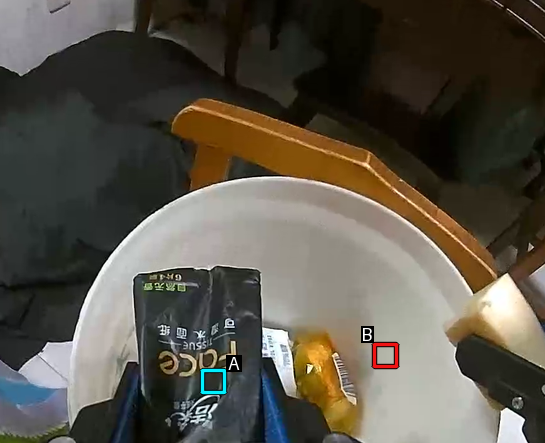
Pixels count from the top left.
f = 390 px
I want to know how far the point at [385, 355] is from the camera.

29.5 cm

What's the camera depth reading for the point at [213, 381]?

9.8 cm

